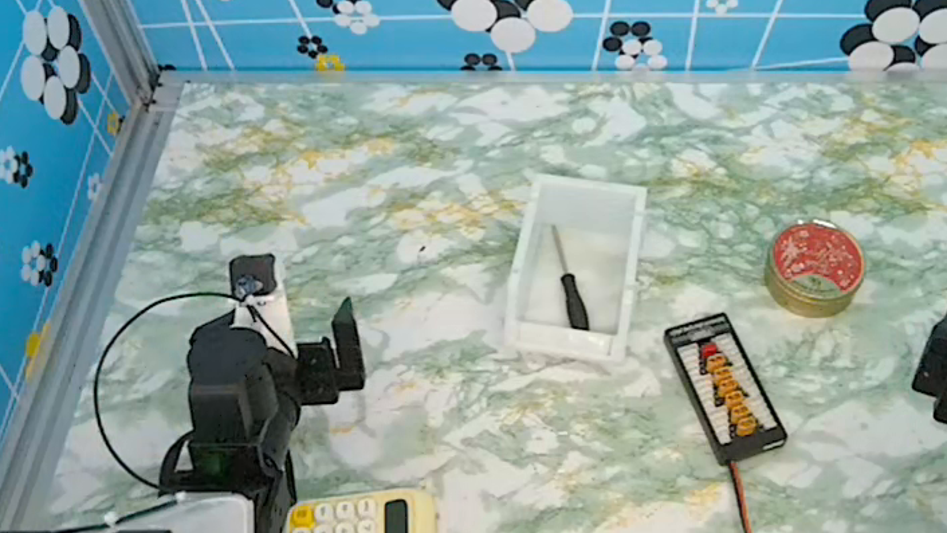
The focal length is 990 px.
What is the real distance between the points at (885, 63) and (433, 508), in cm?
78.5
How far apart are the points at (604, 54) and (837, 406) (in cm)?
51.7
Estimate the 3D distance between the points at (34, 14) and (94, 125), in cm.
17.8
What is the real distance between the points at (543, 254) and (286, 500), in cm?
41.0
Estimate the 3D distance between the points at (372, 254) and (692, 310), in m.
0.347
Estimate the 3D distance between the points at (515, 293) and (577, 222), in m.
0.166
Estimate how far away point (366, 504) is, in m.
0.867
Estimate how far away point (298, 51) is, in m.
1.245
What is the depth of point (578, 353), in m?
0.979
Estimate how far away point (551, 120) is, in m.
1.183
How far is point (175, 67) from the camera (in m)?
1.267
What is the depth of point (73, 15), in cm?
111.5
